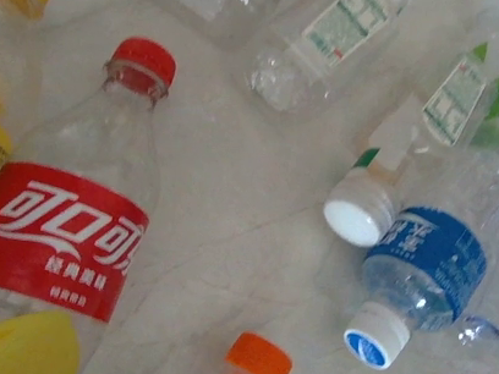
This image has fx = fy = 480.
Operator: I'm curious how wide the white cap @ 377,333 is. Measure in millimetres.
Robot: ~29 mm
Operator: How far is the red label from where the picture was taken? Measure in millimetres.
Robot: ~168 mm
Operator: In this picture, how far from the camera is the white cap @ 377,333? Measure in millimetres.
Robot: ~253 mm
